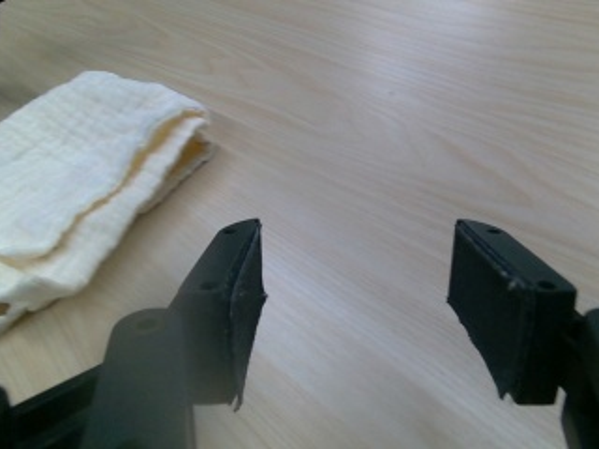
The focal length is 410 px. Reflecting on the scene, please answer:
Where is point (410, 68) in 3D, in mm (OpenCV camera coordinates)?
(75, -105, 268)

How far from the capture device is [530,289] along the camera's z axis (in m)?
0.068

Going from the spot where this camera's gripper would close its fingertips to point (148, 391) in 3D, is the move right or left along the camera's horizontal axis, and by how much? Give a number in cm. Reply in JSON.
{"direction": "left", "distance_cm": 3.5}

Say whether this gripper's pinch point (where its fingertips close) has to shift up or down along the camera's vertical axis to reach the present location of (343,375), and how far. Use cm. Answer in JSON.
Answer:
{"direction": "down", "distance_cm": 5.2}

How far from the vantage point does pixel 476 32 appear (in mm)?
279

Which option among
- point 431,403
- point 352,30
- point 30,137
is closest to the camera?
point 431,403

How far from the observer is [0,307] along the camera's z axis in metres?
0.202

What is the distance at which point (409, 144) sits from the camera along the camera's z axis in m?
0.225

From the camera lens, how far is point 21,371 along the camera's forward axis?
0.188 metres

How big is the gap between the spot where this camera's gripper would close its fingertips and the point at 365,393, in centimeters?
7.0

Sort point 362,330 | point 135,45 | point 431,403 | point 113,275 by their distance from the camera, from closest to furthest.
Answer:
point 431,403
point 362,330
point 113,275
point 135,45

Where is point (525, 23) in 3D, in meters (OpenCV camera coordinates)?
(0.158, -0.141, 0.275)

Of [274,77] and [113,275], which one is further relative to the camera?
[274,77]

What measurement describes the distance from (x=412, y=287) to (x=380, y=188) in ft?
0.195

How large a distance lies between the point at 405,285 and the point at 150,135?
0.156 m

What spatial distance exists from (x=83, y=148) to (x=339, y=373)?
0.201 meters

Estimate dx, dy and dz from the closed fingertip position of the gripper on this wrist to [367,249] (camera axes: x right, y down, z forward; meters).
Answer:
(0.017, 0.005, 0.077)

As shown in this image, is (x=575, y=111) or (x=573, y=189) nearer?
(x=573, y=189)

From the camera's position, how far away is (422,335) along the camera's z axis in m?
0.160

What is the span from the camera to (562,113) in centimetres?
21.7

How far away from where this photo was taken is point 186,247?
0.212 metres

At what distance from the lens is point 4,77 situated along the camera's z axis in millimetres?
377

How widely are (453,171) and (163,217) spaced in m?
0.158

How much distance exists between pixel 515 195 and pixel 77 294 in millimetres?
221

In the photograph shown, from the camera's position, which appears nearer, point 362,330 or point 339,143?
point 362,330

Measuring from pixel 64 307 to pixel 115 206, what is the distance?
0.055m

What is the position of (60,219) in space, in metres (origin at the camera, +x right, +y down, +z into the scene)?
(-0.120, -0.002, 0.211)
